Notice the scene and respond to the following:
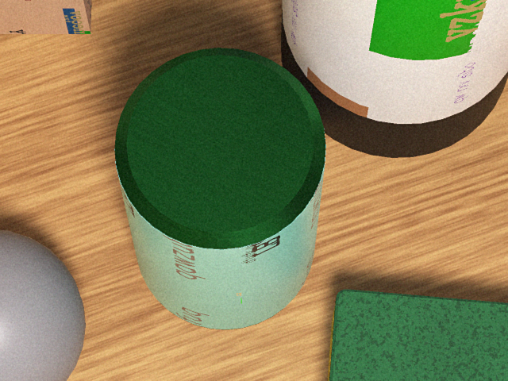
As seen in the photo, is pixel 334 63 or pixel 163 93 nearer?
pixel 163 93

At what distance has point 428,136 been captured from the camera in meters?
0.700

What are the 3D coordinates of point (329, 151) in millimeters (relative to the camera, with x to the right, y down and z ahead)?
(29, -15, 722)

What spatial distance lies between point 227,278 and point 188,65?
0.072 meters

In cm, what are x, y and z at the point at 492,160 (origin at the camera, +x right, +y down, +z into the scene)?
(9.0, -1.1, 72.1)

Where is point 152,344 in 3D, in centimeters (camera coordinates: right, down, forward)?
(-3.7, 5.6, 70.1)

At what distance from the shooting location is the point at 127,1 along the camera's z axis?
74.0 cm

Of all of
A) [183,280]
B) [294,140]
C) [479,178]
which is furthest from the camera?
[479,178]

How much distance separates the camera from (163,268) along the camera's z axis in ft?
2.092

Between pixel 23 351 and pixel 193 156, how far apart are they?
0.098 metres

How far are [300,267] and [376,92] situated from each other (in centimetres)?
6.6

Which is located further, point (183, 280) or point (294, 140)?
point (183, 280)

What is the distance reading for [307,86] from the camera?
696mm

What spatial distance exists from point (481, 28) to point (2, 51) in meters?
0.212

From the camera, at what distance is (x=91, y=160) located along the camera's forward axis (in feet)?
2.365

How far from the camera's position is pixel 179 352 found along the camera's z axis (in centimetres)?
70.0

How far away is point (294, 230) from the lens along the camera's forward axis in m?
0.606

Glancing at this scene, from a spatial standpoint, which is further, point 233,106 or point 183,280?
point 183,280

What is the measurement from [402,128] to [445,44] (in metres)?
0.083

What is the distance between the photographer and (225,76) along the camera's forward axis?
601 mm

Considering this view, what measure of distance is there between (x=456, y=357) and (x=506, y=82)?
11.8cm

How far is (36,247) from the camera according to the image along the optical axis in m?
0.661

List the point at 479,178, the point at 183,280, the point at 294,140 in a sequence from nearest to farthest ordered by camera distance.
the point at 294,140
the point at 183,280
the point at 479,178
